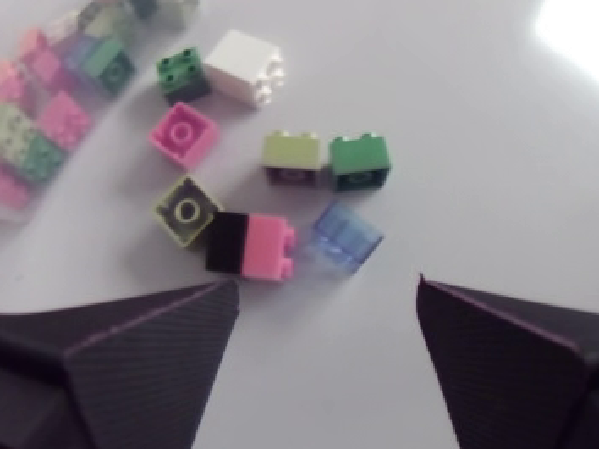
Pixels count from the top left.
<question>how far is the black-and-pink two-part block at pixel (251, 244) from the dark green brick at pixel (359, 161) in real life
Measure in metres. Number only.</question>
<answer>0.071</answer>
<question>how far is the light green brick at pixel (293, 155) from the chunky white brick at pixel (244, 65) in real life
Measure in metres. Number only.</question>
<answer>0.070</answer>
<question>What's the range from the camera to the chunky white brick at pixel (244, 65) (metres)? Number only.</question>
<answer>0.226</answer>
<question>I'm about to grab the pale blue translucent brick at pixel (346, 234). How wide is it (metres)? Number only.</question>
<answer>0.031</answer>
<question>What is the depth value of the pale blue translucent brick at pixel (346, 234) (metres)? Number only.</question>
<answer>0.190</answer>
